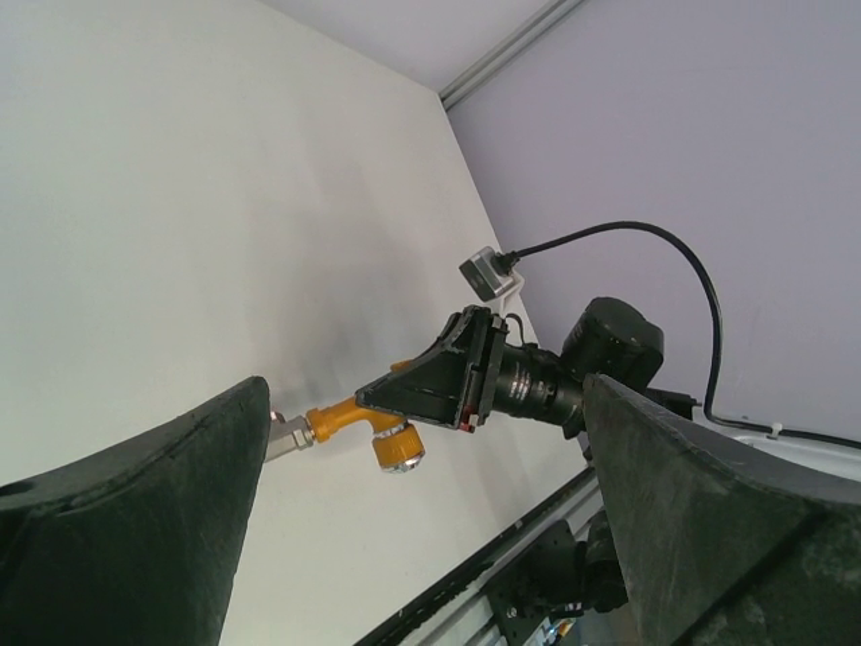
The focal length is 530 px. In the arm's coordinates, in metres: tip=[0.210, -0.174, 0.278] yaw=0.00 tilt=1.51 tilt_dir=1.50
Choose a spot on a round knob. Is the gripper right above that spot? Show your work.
Round knob: at (400, 448)
Spot straight below the gripper: (87, 538)
Offset right in the image ≈ 0.171 m
Offset up in the image ≈ 0.080 m
Image right, in the arm's axes = (cos(yaw), sin(yaw)) = (cos(0.00), sin(0.00)) = (1.000, 0.000)
Image up, in the arm's axes = (-sin(yaw), cos(yaw)) = (0.000, 1.000)
Move = offset right × image right + offset up × image up = 0.171 × (1.000, 0.000) + 0.080 × (0.000, 1.000) = (0.171, 0.080) m
Goal = tip + move = (0.210, -0.174) + (0.171, 0.080) = (0.381, -0.094) m
Length of the move = √(0.171² + 0.080²) = 0.189 m
Lined up (within 0.02 m)? 0.189 ≥ 0.02, so no
